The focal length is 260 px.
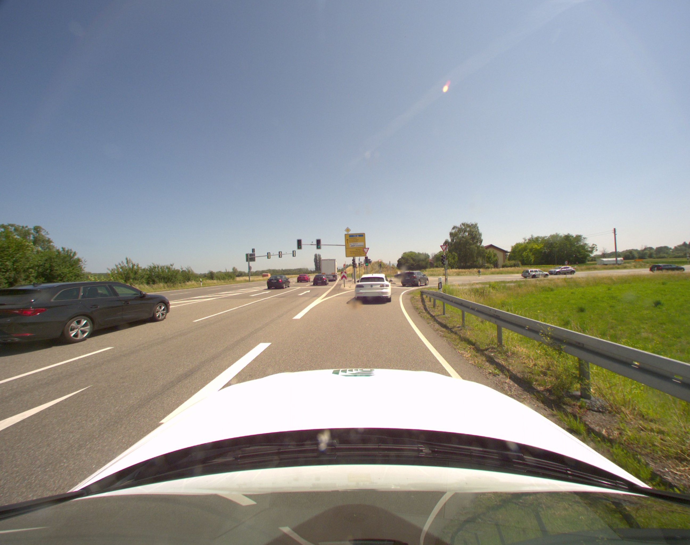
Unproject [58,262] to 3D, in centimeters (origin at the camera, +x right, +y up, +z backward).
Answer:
(-2127, 62, -1883)

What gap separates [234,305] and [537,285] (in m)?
31.9

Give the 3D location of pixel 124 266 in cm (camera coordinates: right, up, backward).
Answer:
(-2509, 49, -2873)

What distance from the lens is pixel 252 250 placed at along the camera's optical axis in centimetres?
5580

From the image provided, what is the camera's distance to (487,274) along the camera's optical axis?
184ft

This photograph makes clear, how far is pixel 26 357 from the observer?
16.8 ft

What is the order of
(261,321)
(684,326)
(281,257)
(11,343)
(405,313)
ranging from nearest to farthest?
(11,343)
(261,321)
(405,313)
(684,326)
(281,257)

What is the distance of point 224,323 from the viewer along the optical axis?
8.20 metres

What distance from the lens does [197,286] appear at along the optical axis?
36.1 metres

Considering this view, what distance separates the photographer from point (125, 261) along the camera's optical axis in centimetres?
2921

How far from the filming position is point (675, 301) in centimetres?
1934

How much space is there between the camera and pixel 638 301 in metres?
19.7

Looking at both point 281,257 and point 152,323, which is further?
point 281,257

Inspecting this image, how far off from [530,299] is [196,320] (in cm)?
2592

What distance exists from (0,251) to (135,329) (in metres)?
18.5

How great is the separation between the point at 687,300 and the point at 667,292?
5.53m

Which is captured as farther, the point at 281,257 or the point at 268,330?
the point at 281,257

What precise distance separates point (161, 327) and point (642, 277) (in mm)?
51532

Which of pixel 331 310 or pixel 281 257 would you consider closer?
pixel 331 310

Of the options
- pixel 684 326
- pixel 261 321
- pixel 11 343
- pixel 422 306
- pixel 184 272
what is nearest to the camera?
pixel 11 343

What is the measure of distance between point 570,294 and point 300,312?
2746cm

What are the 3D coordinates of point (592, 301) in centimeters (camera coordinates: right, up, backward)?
(1938, -244, -2062)

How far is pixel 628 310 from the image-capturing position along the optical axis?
17.0m
